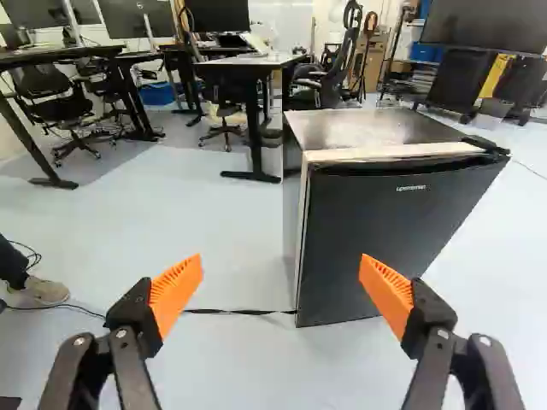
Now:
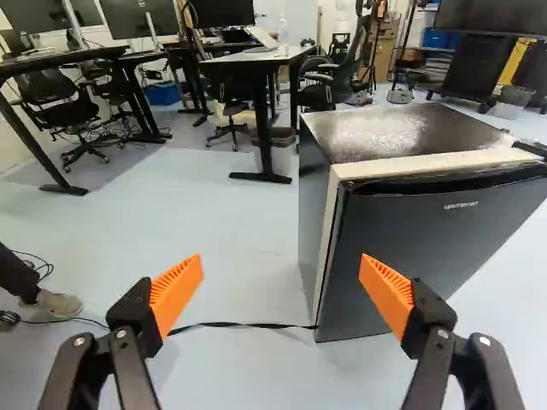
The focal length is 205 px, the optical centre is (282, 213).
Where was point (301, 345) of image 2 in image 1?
[282, 330]
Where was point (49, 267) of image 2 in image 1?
[37, 257]
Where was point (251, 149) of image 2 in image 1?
[243, 150]
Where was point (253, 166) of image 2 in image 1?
[244, 165]
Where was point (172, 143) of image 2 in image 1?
[164, 142]
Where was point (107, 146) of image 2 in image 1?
[99, 142]
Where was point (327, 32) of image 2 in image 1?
[320, 41]
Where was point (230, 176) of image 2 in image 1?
[221, 174]
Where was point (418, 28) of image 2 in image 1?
[406, 42]
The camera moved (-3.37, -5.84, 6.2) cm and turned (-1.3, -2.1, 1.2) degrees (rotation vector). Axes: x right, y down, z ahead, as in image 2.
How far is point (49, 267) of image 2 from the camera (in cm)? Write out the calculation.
Match in image 1: (37, 257)
Lens distortion: too large to triangulate
Depth by eye ≈ 121.9 cm
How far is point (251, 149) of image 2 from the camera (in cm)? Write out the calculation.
Match in image 1: (243, 150)
Lens distortion: small
With the camera's turn undone = (243, 150) rotated by (1.3, 2.1, -1.2) degrees = (249, 146)
Shift in y = 146 − 149 = -3 px, too small to triangulate
Depth by eye ≈ 229.7 cm
